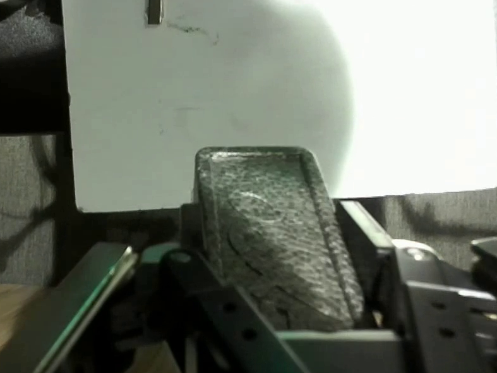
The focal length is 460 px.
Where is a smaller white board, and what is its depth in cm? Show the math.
Pixel: (205, 95)
Opposite edges: (68, 85), (496, 69)
Apparent span = √((496 − 68)² + (85 − 69)²) = 428 px
True span ≈ 30.4 cm
Depth = focal length × true span ÷ apparent span = 460 × 30.4 ÷ 428 = 32.7 cm
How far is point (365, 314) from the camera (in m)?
0.134
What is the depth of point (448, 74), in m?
0.318
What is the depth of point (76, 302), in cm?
10.2
